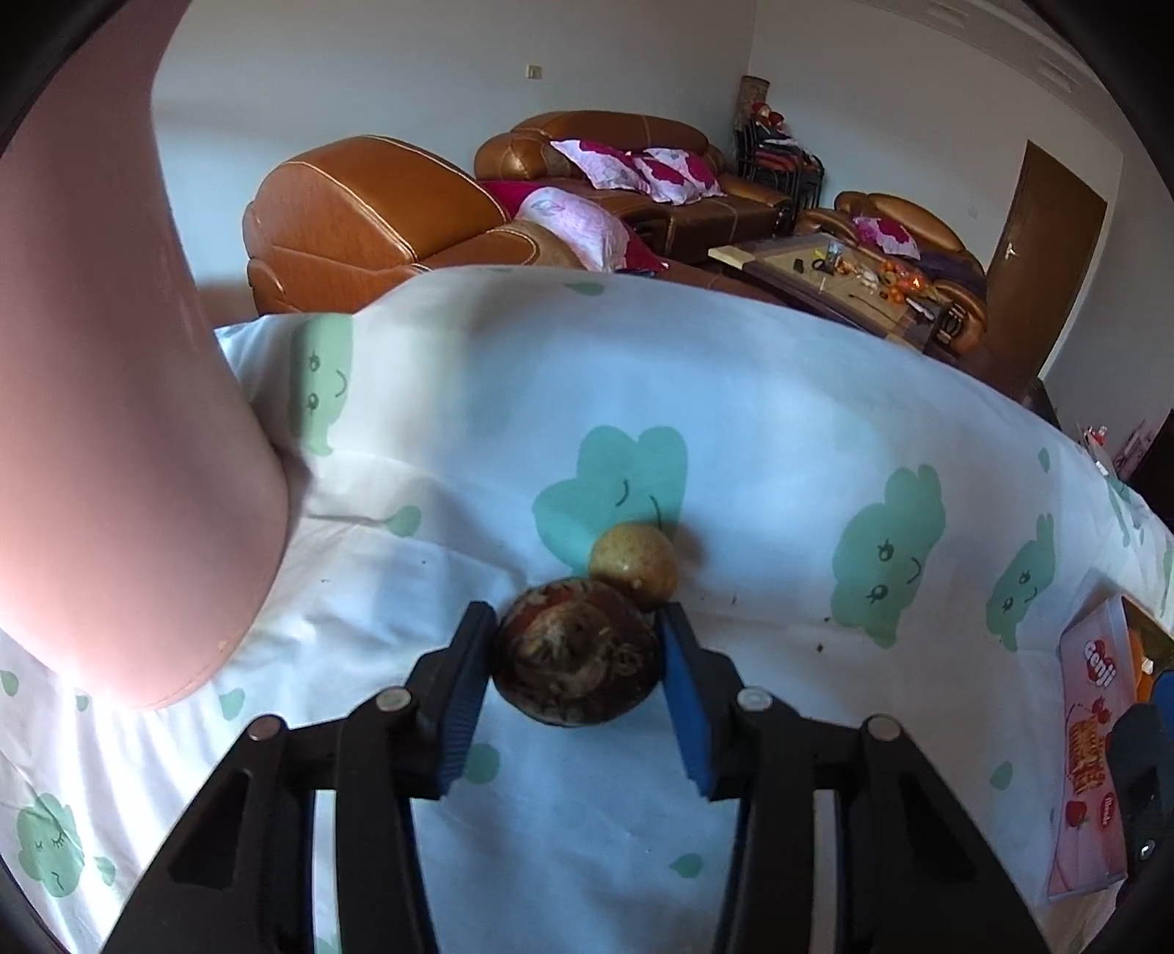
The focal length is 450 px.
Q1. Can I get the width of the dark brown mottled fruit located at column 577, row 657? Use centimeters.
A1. 4.0 centimetres

